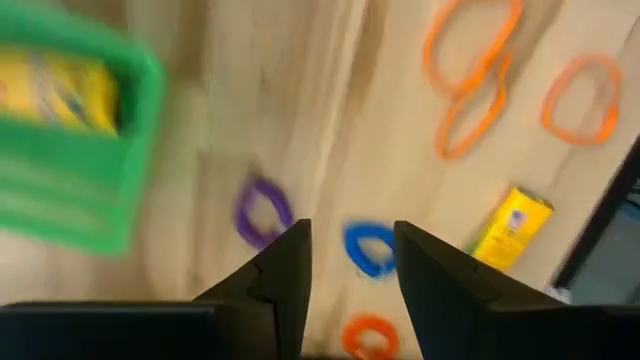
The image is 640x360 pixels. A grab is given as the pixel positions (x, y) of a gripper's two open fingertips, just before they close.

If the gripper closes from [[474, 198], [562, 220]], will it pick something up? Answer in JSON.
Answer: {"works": true}

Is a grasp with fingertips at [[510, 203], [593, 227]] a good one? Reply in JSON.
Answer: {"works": false, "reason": "finger_hits_object"}

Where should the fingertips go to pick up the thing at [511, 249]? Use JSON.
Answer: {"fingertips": [[490, 269], [525, 176]]}

